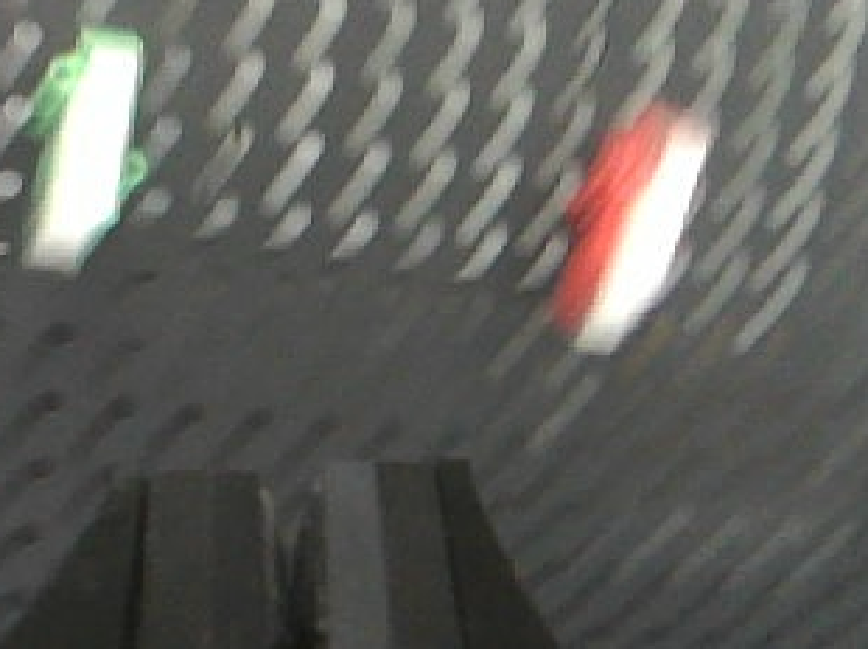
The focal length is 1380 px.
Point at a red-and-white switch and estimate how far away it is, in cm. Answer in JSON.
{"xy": [634, 205], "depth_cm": 31.6}
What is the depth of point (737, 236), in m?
0.342
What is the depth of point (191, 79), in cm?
30.2
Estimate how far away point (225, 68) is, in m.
0.303
